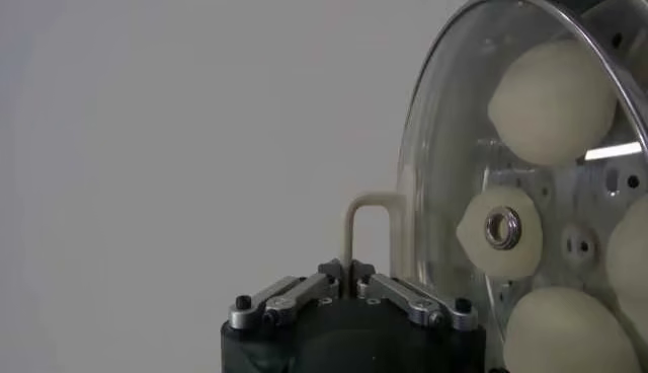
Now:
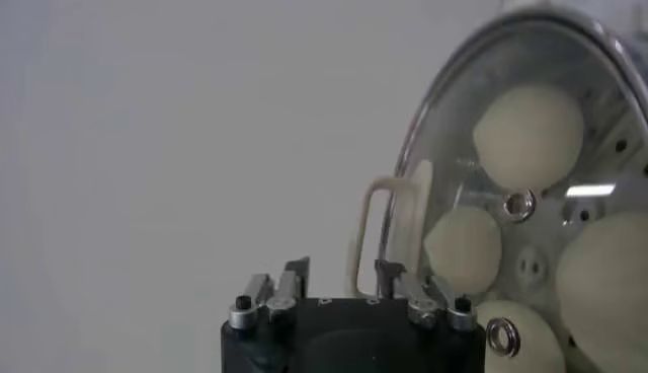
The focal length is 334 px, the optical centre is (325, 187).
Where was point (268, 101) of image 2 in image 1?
[273, 105]
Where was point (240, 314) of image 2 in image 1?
on the gripper
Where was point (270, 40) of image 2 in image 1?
[260, 42]
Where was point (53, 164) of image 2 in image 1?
[91, 216]
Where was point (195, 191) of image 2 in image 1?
[223, 211]
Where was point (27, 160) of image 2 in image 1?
[69, 217]
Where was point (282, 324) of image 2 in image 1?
on the gripper
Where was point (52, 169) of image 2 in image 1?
[91, 221]
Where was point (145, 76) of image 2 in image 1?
[150, 112]
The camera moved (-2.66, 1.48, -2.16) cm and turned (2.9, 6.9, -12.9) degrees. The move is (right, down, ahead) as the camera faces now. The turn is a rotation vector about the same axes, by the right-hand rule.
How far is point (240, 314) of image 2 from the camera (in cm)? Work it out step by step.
In image 1: it moves with the camera, so can't triangulate
Depth ≈ 14.4 cm
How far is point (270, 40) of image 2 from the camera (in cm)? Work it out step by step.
In image 1: (260, 42)
Lens distortion: small
With the camera's turn undone = (260, 42) rotated by (-2.9, -6.9, 12.9) degrees = (252, 43)
Parallax in x = 252 − 270 = -18 px
Pixels from centre = 252 − 325 = -73 px
Depth = (focal length × move right − pixels from centre × move ahead) ÷ parallax = (334 × (-2.66) − (-73) × (-2.16)) ÷ (-18) = (-888.44 − 157.68) ÷ (-18) = -1046.12 ÷ (-18) = 58.1 cm
